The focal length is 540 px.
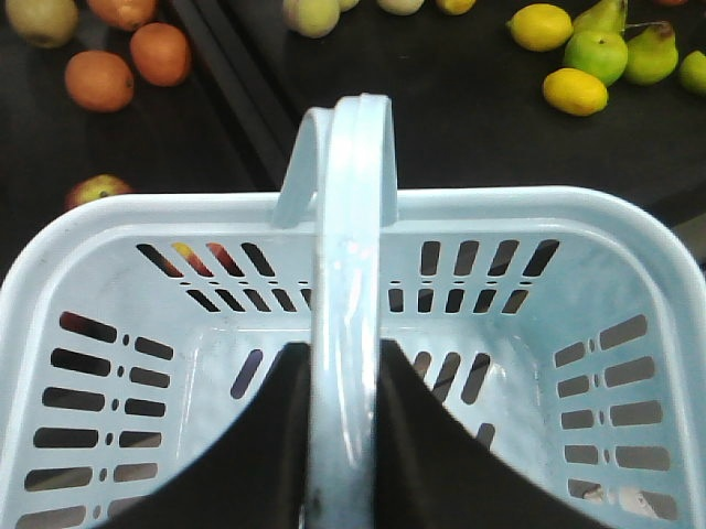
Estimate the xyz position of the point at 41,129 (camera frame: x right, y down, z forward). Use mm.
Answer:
(-358, -135, 665)

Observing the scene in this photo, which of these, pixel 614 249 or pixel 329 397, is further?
pixel 614 249

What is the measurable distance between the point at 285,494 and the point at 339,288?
48 mm

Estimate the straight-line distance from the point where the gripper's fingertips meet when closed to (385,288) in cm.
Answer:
19.3

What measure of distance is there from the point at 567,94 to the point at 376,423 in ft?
2.327

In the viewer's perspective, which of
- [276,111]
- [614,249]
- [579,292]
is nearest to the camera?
[614,249]

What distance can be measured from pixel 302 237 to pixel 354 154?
0.427 feet

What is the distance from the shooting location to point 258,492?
65 millimetres

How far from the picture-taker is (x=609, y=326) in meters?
0.243

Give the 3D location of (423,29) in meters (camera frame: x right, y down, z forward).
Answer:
(0.126, -0.319, 0.826)

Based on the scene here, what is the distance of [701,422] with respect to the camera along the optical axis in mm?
192

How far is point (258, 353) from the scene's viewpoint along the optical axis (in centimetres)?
35.5

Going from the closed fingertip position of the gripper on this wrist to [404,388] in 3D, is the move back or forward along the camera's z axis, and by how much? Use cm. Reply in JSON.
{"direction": "back", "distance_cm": 2.6}

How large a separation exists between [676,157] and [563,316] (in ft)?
1.821

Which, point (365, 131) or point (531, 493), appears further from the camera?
point (365, 131)

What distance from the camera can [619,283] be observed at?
0.744 feet

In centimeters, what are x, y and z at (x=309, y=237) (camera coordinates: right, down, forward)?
(-1.4, -0.2, 25.2)

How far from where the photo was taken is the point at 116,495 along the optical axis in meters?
0.273

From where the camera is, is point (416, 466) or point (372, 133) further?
point (372, 133)

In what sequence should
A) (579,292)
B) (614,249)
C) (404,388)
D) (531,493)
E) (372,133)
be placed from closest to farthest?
(531,493) → (404,388) → (372,133) → (614,249) → (579,292)

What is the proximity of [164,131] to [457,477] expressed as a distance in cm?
66.7

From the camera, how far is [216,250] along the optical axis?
0.920 ft

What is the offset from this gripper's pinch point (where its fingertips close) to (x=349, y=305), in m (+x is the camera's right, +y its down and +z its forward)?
(0.002, -0.017, -0.012)

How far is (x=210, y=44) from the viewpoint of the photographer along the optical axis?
671mm

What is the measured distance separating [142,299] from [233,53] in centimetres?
45.2

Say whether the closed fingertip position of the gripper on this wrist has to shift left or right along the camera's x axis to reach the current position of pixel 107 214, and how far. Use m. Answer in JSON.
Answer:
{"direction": "left", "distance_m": 0.102}

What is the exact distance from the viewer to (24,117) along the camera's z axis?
674 mm
